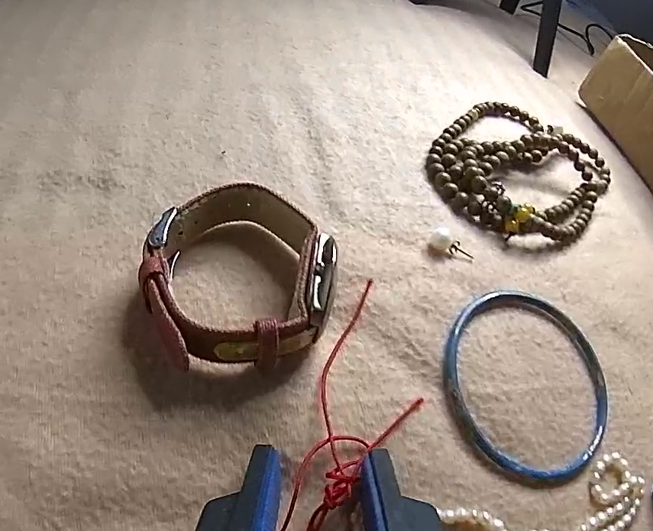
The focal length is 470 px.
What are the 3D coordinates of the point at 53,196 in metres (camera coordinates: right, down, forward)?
(-0.099, -0.029, 0.150)

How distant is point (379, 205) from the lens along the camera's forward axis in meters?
0.178

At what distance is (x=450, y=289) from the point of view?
161 mm

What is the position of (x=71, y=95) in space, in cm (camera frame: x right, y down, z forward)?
(-11.6, -8.3, 18.6)

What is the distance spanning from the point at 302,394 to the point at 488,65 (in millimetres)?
266

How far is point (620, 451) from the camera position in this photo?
13.7cm

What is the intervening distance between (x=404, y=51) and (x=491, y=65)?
69mm

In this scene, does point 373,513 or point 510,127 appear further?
point 510,127

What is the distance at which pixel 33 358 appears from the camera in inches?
4.53

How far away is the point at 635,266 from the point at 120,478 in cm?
23.6

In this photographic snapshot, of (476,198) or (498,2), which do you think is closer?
(476,198)

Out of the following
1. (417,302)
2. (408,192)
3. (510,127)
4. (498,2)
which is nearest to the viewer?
(417,302)

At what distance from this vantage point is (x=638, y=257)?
0.669 ft

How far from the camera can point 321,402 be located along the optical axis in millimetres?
127

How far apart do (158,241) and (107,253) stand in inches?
1.13

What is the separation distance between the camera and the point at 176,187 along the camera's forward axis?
0.163 m

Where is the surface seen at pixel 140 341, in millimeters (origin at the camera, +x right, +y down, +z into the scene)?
(-53, 21, 126)

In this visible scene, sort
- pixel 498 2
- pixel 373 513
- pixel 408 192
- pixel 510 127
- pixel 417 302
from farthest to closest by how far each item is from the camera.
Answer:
pixel 498 2 → pixel 510 127 → pixel 408 192 → pixel 417 302 → pixel 373 513

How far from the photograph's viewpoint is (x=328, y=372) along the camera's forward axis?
0.133 metres

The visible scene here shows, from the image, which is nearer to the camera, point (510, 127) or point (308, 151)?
point (308, 151)

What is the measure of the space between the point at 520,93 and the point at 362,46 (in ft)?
0.346

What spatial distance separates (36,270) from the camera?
5.17 inches

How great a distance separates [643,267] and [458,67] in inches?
6.37
